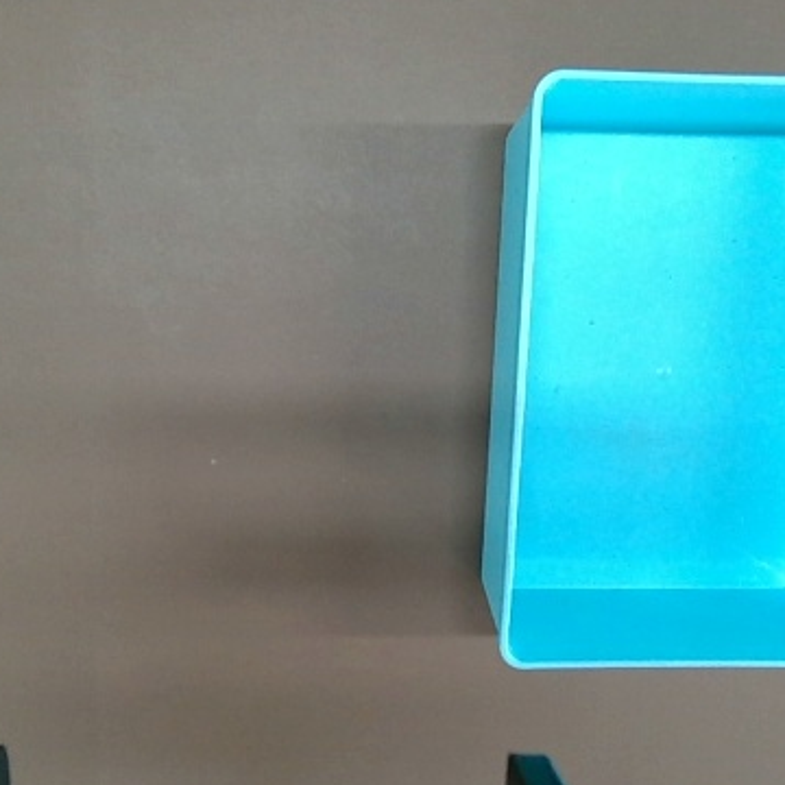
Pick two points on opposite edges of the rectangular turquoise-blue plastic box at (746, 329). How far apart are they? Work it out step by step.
Real span ~ 31.8 cm
Endpoints: (728, 664), (760, 76)
Apparent span = sqrt((760 - 728)**2 + (664 - 76)**2) = 589 px
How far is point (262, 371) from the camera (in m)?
0.545
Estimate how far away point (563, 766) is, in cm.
61.4
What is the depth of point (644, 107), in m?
0.458
